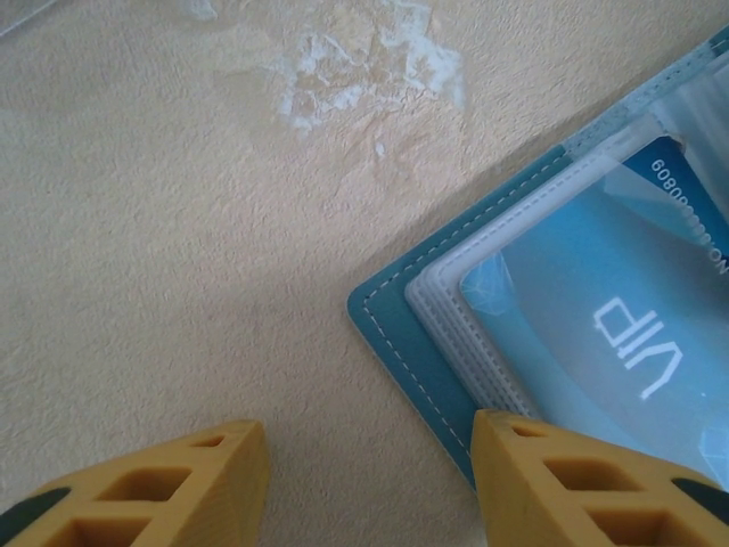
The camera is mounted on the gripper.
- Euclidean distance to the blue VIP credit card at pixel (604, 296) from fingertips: 2 inches
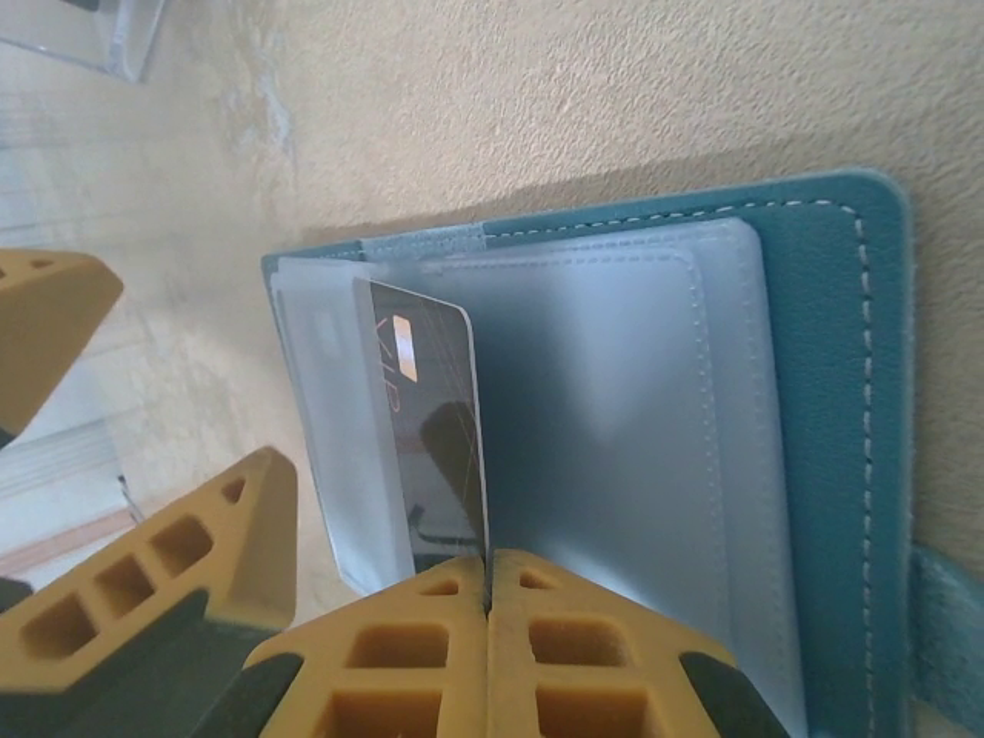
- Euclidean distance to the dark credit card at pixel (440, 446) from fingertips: 1 inch
